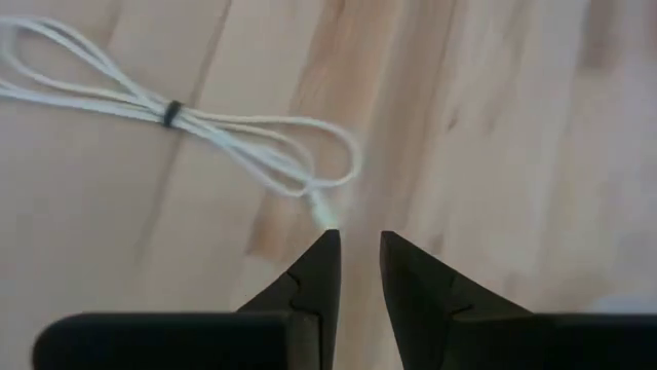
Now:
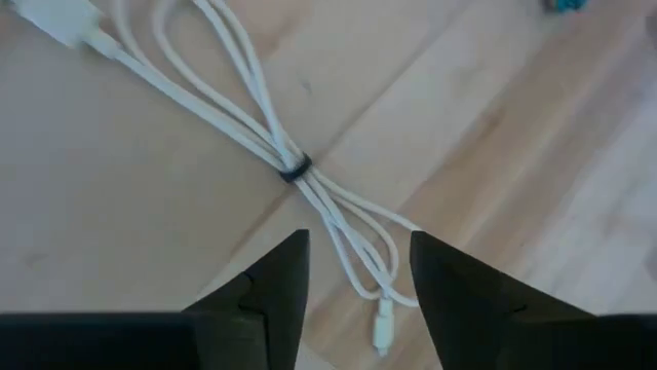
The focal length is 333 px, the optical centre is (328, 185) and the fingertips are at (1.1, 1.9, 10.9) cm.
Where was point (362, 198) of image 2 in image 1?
[248, 116]
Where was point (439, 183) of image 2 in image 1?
[316, 76]
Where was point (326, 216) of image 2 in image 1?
[220, 141]
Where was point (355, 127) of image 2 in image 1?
[212, 65]
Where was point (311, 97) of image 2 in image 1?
[158, 57]
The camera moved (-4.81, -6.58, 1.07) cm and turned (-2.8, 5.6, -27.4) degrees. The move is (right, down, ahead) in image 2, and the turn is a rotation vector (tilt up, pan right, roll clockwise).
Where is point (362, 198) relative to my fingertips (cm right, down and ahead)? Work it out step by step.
Same point in image 1: (248, 116)
Lens distortion: small
Corrected for the turn = (248, 116) rotated by (2.8, -5.6, 27.4) degrees = (259, 59)
Shift in y = 59 - 198 = -139 px
Pixels from centre = 59 - 185 = -126 px
Depth = (focal length * move down - pixels from centre * move ahead) / shift = (333 * (-6.58) - (-126) * 1.07) / (-139) = (-2191.14 - (-134.82)) / (-139) = -2056.32 / (-139) = 14.8 cm
Right of the camera = (x - centre x) * depth / focal length = (362 - 328) * 14.8 / 333 = 1.5 cm
Down from the camera = (y - centre y) * depth / focal length = (198 - 185) * 14.8 / 333 = 0.6 cm
Offset = (right, down, depth) - fingertips = (1.5, 0.6, 14.8) - (1.1, 1.9, 10.9) = (0.4, -1.3, 3.9) cm
If I closed now, would that point be between the fingertips? no
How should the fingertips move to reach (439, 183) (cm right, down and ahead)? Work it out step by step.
Same point in image 1: (316, 76)
Lens distortion: small
Corrected for the turn = (316, 76) rotated by (2.8, -5.6, 27.4) degrees = (340, 57)
Shift in y = 57 - 183 = -126 px
Pixels from centre = 57 - 185 = -128 px
Depth = (focal length * move down - pixels from centre * move ahead) / shift = (333 * (-6.58) - (-128) * 1.07) / (-126) = (-2191.14 - (-136.96)) / (-126) = -2054.18 / (-126) = 16.3 cm
Right of the camera = (x - centre x) * depth / focal length = (439 - 328) * 16.3 / 333 = 5.4 cm
Down from the camera = (y - centre y) * depth / focal length = (183 - 185) * 16.3 / 333 = -0.1 cm
Offset = (right, down, depth) - fingertips = (5.4, -0.1, 16.3) - (1.1, 1.9, 10.9) = (4.3, -2.0, 5.4) cm
If I closed now, would that point be between the fingertips? no
